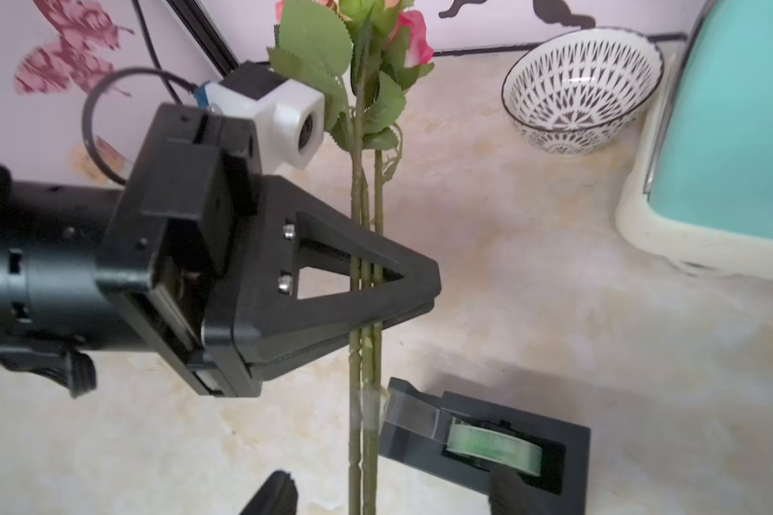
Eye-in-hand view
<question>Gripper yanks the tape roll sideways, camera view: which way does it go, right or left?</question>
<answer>left</answer>
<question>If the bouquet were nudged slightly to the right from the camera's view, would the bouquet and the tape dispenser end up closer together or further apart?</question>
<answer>closer together</answer>
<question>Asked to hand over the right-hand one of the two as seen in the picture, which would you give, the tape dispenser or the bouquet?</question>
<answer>the tape dispenser</answer>
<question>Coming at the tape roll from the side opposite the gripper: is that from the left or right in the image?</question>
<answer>right</answer>
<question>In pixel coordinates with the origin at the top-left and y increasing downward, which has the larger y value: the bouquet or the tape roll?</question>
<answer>the tape roll</answer>
